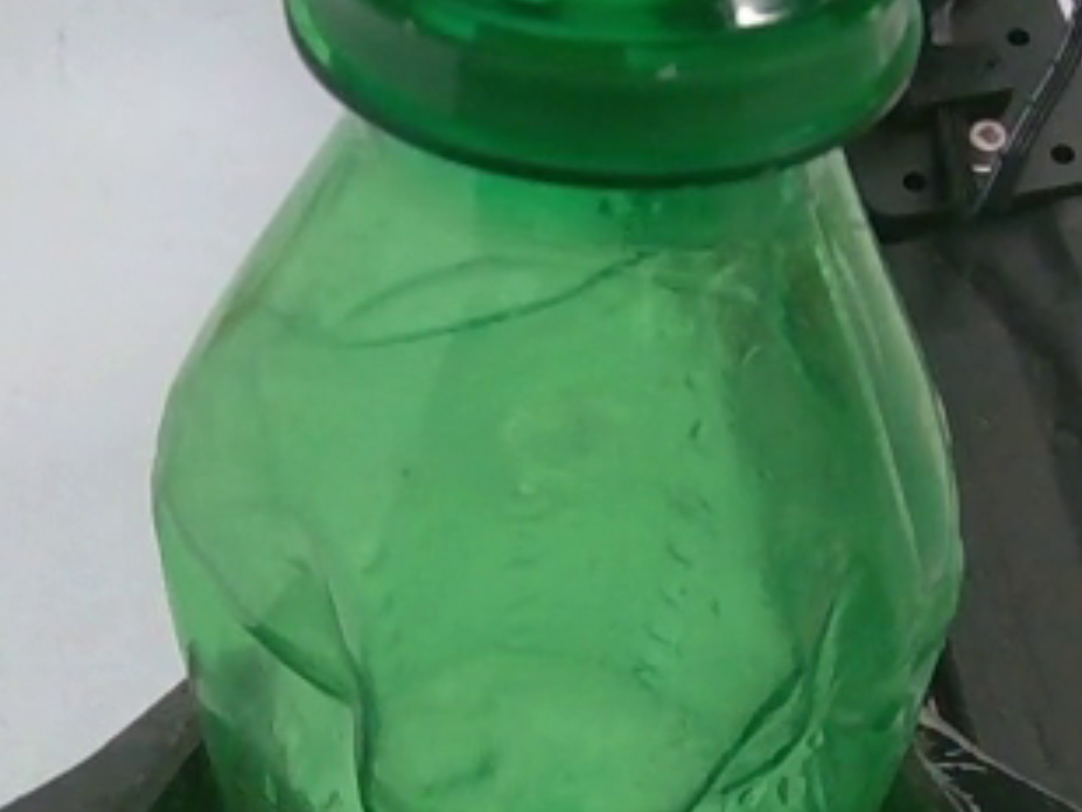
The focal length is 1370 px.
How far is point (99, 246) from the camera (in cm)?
38.8
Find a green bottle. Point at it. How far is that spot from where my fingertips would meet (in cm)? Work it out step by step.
Where the fingertips would meet: pixel (548, 684), depth ≈ 14.9 cm
Green bottle: pixel (558, 512), depth ≈ 8.0 cm
Ahead = object depth − fingertip depth = 8.0 − 14.9 = -6.9 cm
Right of the fingertips ≈ 0.1 cm
Down from the fingertips ≈ -1.8 cm
Total distance = √(ahead² + right² + down²) = √((-6.9)² + 0.1² + (-1.8)²) = 7.1 cm
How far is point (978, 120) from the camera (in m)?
0.367
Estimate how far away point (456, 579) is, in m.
0.082
